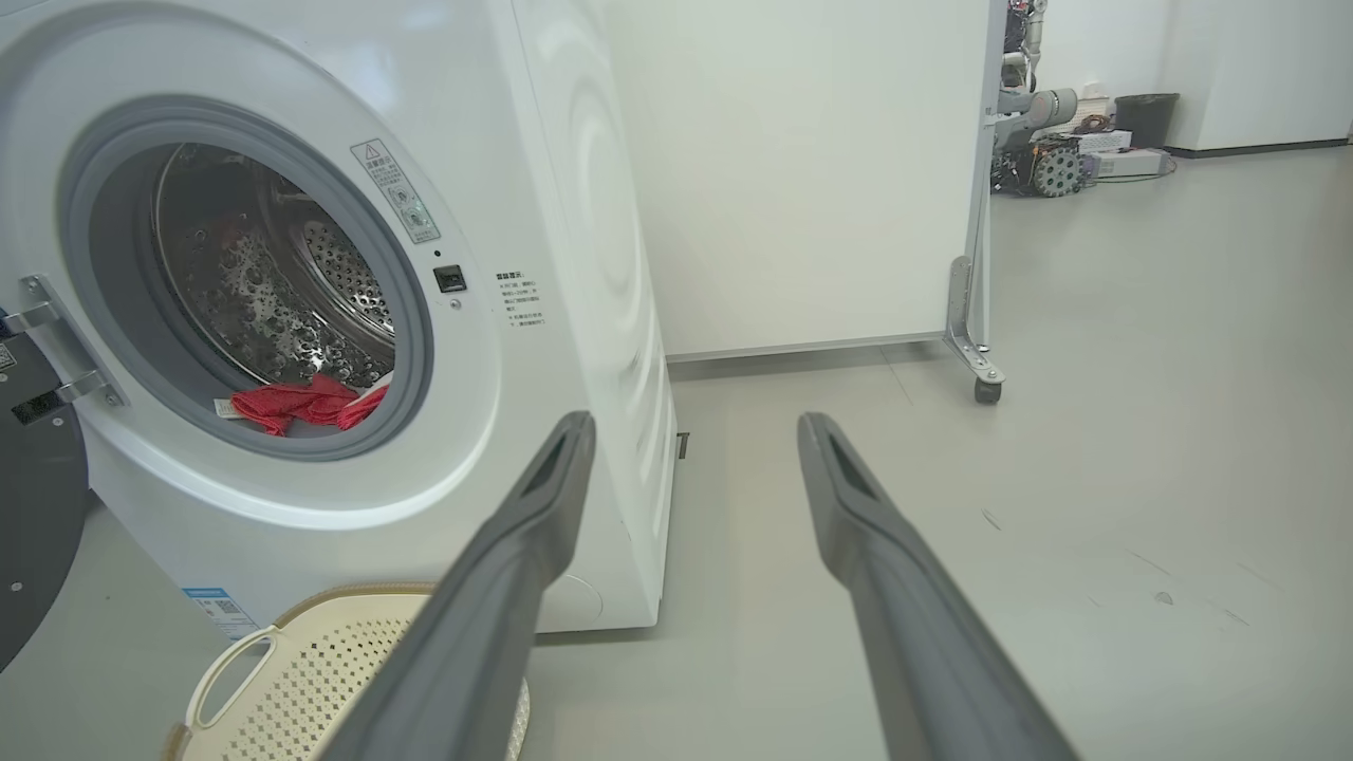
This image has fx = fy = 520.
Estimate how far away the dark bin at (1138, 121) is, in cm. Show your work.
Actual size: about 23.4 cm
Edges: (1115, 121), (1171, 121)
Apparent size = 1171 - 1115 = 56 px
Depth = focal length * actual size / apparent size = 520 * 23.4 / 56 = 217.3 cm
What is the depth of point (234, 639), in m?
0.668
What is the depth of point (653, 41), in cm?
78.2
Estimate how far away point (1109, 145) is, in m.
2.041
